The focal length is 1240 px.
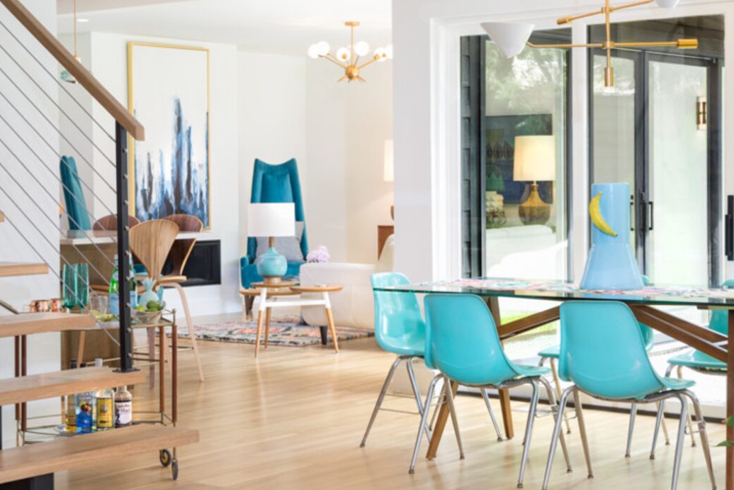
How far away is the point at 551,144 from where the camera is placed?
7.36 meters

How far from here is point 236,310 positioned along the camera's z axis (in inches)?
485

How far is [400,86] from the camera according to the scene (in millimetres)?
7645

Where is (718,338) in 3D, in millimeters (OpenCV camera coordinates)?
(1554, 413, 5541)

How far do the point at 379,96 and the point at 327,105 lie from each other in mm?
646

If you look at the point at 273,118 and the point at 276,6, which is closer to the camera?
the point at 276,6

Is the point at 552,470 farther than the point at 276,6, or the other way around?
the point at 276,6

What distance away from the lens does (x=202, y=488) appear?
4.16 m

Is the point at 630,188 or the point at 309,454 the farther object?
the point at 630,188

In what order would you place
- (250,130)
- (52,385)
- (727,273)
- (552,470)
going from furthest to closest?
(250,130), (727,273), (552,470), (52,385)

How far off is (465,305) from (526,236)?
7.71 ft

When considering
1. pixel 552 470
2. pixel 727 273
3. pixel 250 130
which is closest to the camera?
pixel 552 470

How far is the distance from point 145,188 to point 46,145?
18.1 ft

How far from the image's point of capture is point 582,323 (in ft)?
16.0

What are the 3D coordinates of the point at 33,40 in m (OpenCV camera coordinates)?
(-1.57, -0.96, 5.75)

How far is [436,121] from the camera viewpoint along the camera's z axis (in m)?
7.58

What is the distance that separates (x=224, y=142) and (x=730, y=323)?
782 cm

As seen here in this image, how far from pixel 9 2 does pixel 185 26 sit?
19.6ft

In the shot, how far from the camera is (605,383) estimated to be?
489cm

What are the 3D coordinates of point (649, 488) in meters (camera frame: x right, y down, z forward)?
(1.15, 0.99, 5.11)

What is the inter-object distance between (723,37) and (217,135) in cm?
641

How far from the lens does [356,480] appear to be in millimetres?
5242

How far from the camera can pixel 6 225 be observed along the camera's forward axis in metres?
5.61
